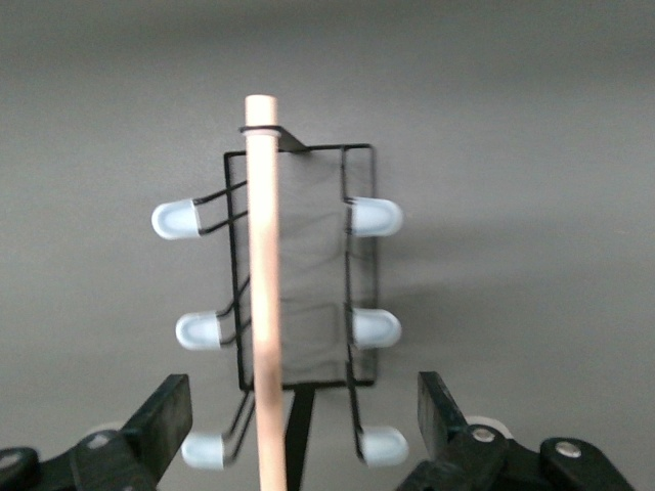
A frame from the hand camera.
**Question:** In the actual world, point (439, 356) is how far from point (188, 320)? I need it in centimetres.
**Answer:** Around 25.3 cm.

**Question:** In the actual world, point (133, 432) is how far from point (143, 434)? I need it in centimetres.
**Answer:** Around 0.3 cm.

**Question:** In the actual world, point (416, 165) is how far from point (130, 473)? I need it in centimetres.
**Answer:** Around 31.9 cm.

**Question:** Please tell me the depth of point (133, 432) as seen from the camera. I need it in centimetres.
**Answer:** Around 11.5 cm.

**Question:** At what distance from the camera does point (188, 320) appear? I need it in centimetres.
**Answer:** Around 21.9 cm.

**Question:** Is point (130, 473) nearer the camera than point (439, 356), or is it the reverse?
**Answer:** Point (130, 473).

**Question:** Say the depth of point (143, 434). I need it in centimetres.
**Answer:** Around 11.6 cm.

**Question:** Estimate depth: point (416, 165). I need it in centimetres.
**Answer:** Around 35.4 cm.

